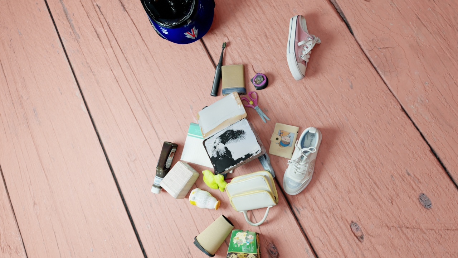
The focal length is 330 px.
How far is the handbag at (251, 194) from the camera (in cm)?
110.9
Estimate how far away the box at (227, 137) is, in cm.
113.3
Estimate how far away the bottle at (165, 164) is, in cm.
122.9
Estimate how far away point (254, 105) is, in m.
1.187
